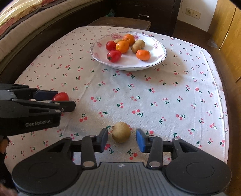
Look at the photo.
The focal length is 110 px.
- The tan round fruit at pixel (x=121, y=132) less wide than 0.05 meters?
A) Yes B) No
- A
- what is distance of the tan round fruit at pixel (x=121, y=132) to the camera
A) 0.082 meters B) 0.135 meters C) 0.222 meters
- B
